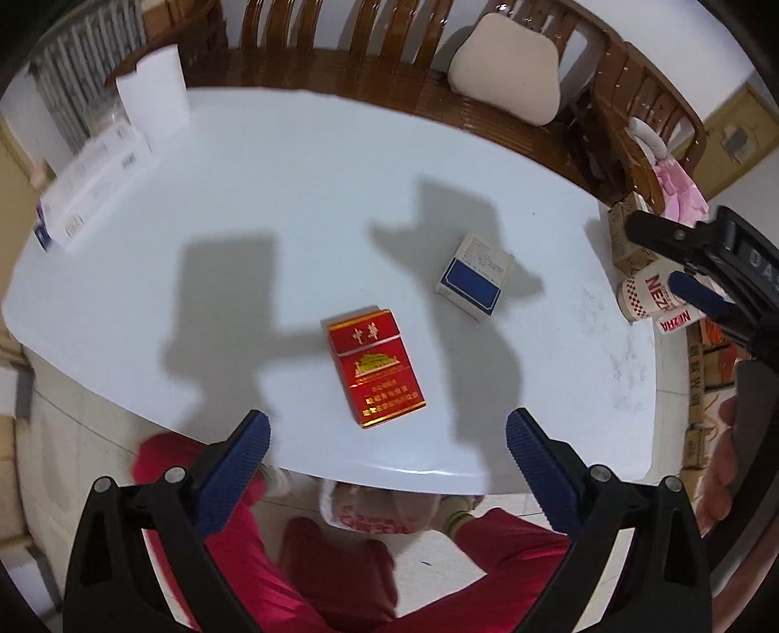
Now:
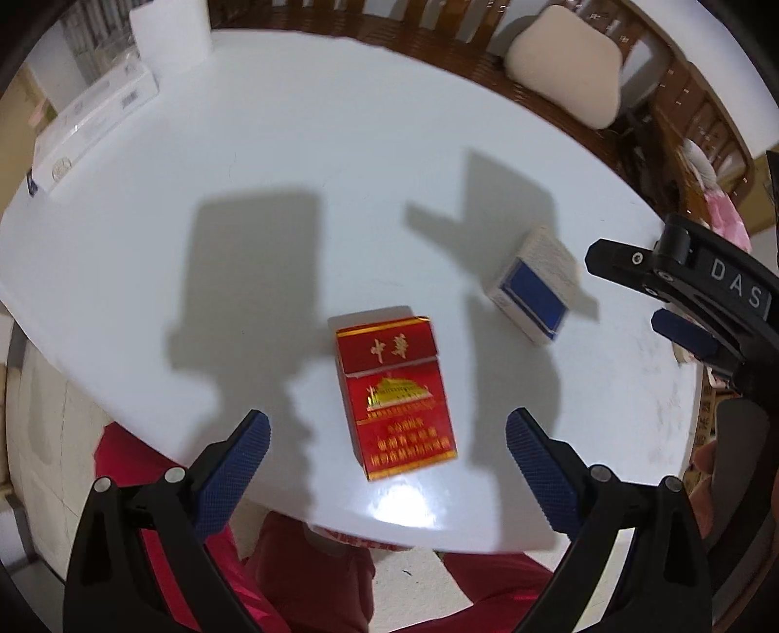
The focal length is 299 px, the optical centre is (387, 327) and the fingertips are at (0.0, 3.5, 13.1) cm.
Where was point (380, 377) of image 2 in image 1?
[361, 354]
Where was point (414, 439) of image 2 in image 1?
[392, 394]
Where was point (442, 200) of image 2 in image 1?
[395, 219]
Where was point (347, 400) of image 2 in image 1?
[341, 372]
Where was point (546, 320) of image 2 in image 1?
[483, 301]
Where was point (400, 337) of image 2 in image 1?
[372, 325]
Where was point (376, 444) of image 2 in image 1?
[365, 401]
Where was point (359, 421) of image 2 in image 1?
[351, 385]
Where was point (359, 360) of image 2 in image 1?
[345, 343]
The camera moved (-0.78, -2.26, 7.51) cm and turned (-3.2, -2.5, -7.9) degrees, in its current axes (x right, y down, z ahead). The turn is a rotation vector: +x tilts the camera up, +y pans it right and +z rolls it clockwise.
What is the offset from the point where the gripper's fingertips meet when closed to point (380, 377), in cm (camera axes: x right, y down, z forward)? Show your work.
In image 1: (361, 354)
Lens distortion: small
Without the rotation = (361, 354) rotated by (3.2, 2.5, 7.9) degrees = (372, 334)
Disparity in y = 334 − 377 = -43 px
Pixels from centre = 334 − 327 = 7 px
Depth = (focal length × move down − pixels from centre × move ahead) ÷ disparity = (299 × (-2.26) − 7 × 7.51) ÷ (-43) = (-675.74 − 52.57) ÷ (-43) = -728.31 ÷ (-43) = 16.9 cm
Right of the camera = (x − centre x) × depth ÷ focal length = (380 − 387) × 16.9 ÷ 299 = -0.4 cm
Down from the camera = (y − centre y) × depth ÷ focal length = (377 − 327) × 16.9 ÷ 299 = 2.8 cm
Offset = (right, down, depth) − fingertips = (-0.4, 2.8, 16.9) − (0.0, 3.5, 13.1) = (-0.4, -0.7, 3.8) cm
If I closed now, would that point be between the fingertips? no
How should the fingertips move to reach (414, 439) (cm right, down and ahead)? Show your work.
In image 1: (392, 394)
Lens distortion: too large to triangulate
Estimated depth ≈ 16.1 cm
Right of the camera ≈ 1.6 cm
Down from the camera ≈ 6.4 cm
Offset = (right, down, depth) − fingertips = (1.6, 6.4, 16.1) − (0.0, 3.5, 13.1) = (1.6, 2.9, 3.0) cm
If I closed now, would that point be between the fingertips? no
